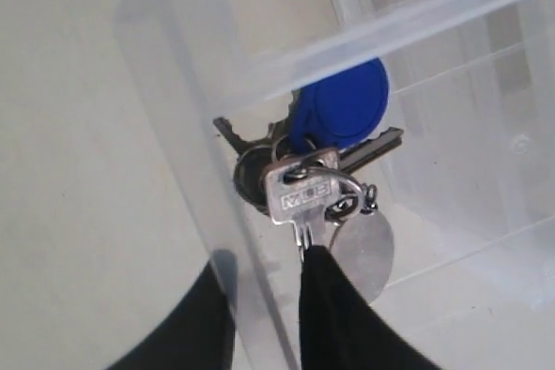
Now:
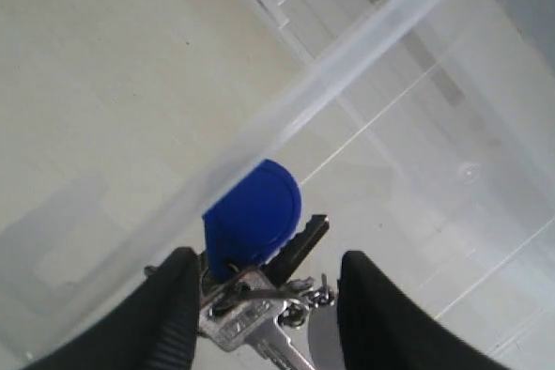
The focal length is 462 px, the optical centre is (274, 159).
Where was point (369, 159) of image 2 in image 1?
hidden
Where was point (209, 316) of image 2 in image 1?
[280, 179]
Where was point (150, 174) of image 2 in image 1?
[166, 76]
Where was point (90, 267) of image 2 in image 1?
[75, 147]
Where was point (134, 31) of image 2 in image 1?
out of view
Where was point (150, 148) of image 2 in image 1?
[175, 51]
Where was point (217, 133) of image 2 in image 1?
[242, 61]
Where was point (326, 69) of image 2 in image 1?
[359, 38]
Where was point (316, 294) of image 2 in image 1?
[363, 201]
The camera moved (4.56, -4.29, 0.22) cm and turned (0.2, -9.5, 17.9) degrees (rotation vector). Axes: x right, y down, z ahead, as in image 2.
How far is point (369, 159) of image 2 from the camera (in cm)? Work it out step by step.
Match in image 1: hidden, so can't triangulate
Depth ≈ 30.8 cm
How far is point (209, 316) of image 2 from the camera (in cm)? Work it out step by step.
Match in image 1: (280, 179)
Lens distortion: small
Corrected for the turn = (280, 179) rotated by (-0.2, 9.5, -17.9) degrees = (363, 166)
Shift in x = 363 − 209 = 154 px
Pixels from centre = 363 − 274 = 89 px
Depth = (focal length × move right − pixels from centre × move ahead) ÷ shift = (462 × 4.56 − 89 × 0.22) ÷ 154 = (2106.72 − 19.58) ÷ 154 = 2087.14 ÷ 154 = 13.6 cm
